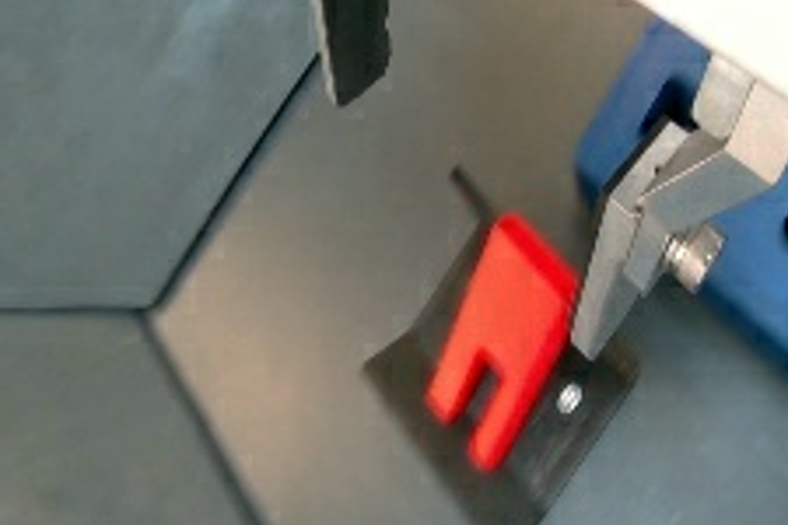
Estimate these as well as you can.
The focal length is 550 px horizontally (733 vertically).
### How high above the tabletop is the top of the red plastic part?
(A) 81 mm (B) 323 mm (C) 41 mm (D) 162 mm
(A) 81 mm

